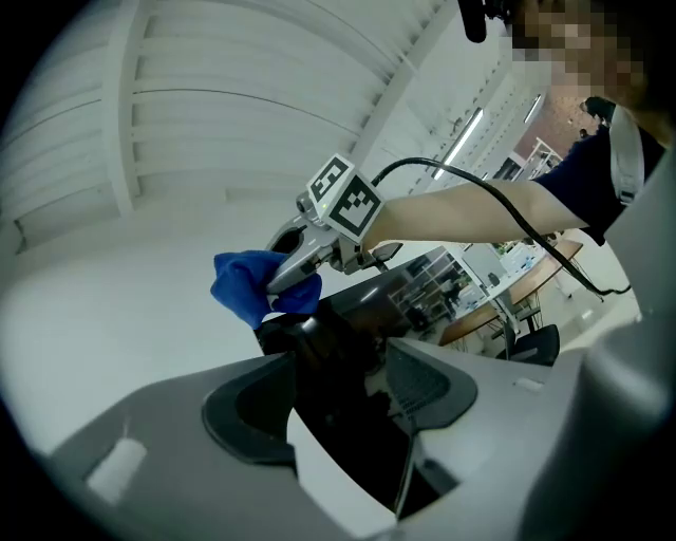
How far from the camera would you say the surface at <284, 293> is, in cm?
21.4 centimeters.
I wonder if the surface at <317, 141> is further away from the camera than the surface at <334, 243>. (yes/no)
Yes.
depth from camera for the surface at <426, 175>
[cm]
232.6 centimeters.
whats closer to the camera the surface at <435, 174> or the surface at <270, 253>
The surface at <270, 253>.
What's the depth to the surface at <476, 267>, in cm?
228.6 centimeters.
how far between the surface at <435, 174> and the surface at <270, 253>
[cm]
235.7 centimeters.
